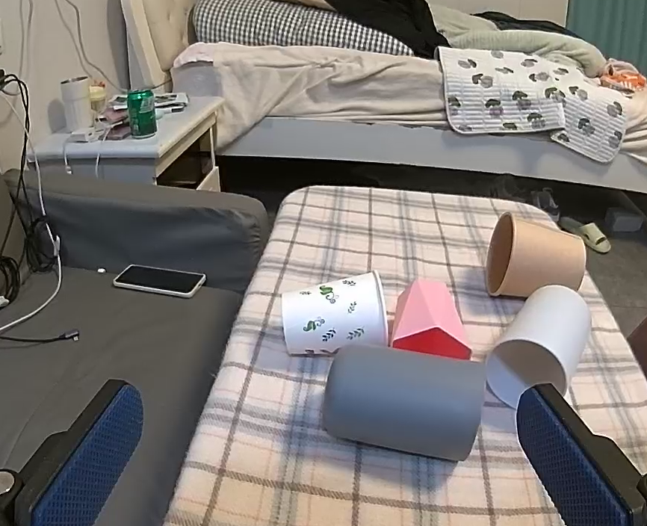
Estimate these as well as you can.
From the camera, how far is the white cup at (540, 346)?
30.3cm
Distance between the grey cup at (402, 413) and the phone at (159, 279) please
62.7cm
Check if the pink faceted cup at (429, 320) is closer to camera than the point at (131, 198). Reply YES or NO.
YES
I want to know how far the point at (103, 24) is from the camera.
117.6cm
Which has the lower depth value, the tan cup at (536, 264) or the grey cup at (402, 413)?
the grey cup
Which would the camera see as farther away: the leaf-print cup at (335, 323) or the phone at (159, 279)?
the phone
